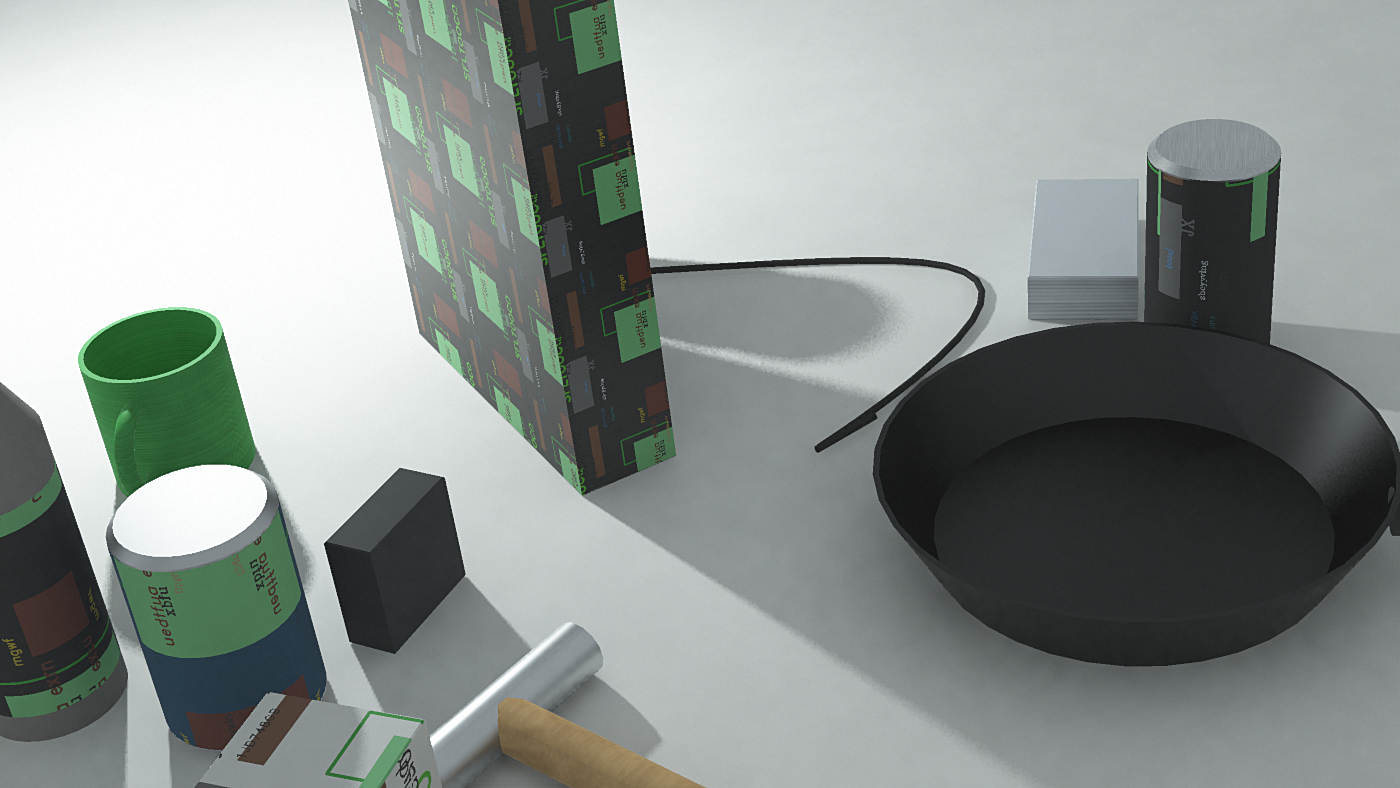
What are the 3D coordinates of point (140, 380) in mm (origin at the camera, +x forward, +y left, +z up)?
(1010, 285, 7)

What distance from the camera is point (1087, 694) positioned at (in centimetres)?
85.4

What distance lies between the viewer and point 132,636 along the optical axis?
3.146 ft

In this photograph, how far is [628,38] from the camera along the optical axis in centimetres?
151.9

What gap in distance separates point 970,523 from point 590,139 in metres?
0.259

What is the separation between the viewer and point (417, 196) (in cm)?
107.8

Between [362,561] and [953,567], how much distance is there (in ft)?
0.899

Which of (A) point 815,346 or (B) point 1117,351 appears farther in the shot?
(A) point 815,346

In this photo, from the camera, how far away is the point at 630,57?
1.487 metres

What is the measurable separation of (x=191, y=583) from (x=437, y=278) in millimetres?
317

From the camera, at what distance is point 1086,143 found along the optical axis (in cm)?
129.0

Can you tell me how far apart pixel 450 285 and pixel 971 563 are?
0.335 metres

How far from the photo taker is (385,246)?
127.3 centimetres

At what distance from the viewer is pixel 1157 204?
3.317 ft

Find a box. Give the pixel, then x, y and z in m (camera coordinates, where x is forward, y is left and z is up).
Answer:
(395, 560), at (0.913, 0.140, -0.077)

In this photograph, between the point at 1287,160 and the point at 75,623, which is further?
the point at 1287,160

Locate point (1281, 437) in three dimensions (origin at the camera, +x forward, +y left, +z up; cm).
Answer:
(97.6, -28.7, -2.1)

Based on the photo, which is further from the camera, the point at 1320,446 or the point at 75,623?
the point at 1320,446
